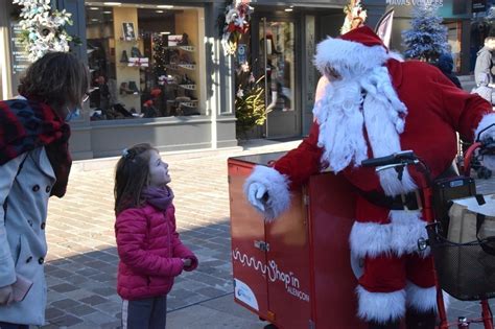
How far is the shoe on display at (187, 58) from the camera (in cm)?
1173.4
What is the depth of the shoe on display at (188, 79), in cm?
1182.4
